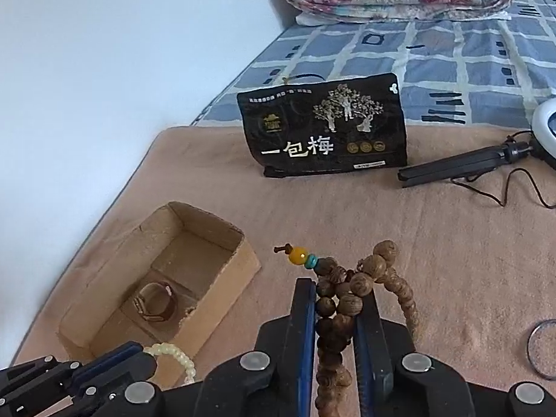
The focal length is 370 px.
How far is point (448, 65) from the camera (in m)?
0.808
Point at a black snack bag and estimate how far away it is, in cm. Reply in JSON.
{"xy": [336, 125], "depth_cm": 52.9}
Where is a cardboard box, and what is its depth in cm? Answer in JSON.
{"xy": [184, 248], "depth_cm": 51.0}
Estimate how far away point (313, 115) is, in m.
0.526
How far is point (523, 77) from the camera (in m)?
0.719
